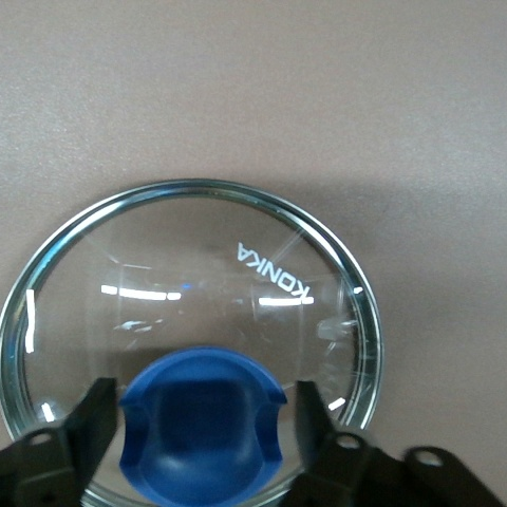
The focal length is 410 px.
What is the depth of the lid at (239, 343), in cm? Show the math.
Actual size ≈ 17.3 cm
Endpoints: (19, 279), (378, 384)
Size in the image = √((378 − 19)² + (384 − 279)²) = 374 px
Distance from the camera = focal length × actual size ÷ size in the image = 410 × 17.3 ÷ 374 = 19.0 cm
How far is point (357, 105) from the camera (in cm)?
17.8
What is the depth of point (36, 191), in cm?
16.9
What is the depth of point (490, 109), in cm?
18.6
